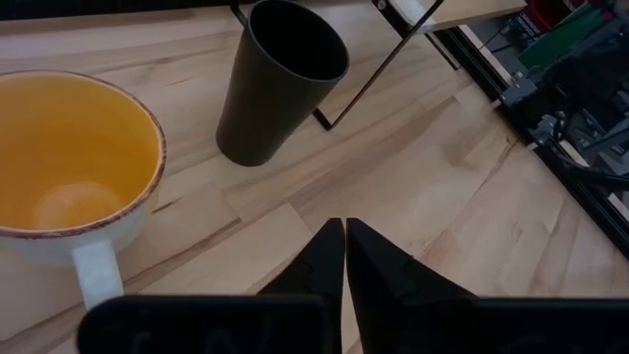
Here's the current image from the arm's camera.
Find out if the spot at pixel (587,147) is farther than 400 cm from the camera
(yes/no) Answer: No.
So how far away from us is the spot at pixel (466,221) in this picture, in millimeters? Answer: 415 mm.
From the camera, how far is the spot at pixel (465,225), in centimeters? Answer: 41.1 cm.
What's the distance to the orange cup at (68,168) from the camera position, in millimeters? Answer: 203 mm.
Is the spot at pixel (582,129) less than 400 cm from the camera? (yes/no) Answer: Yes.
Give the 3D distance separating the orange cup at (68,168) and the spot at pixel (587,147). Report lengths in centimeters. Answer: 271.0 cm.
